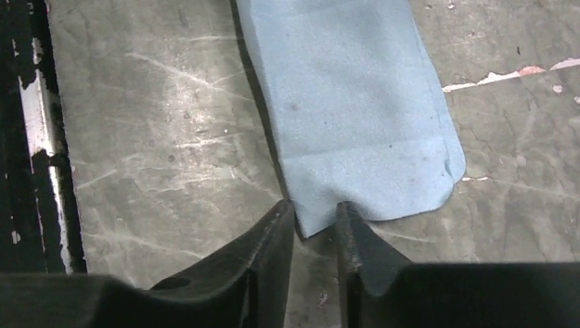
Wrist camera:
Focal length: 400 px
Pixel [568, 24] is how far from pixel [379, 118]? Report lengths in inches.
Looks like 3.3 inches.
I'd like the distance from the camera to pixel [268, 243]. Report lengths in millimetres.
Its depth is about 107 millimetres.
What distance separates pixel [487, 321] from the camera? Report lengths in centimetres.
Approximately 3.0 centimetres.
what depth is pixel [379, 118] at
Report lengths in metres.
The depth is 0.153 metres.
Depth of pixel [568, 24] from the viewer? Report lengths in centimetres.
About 14.6 centimetres.
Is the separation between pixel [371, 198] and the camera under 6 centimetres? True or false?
false
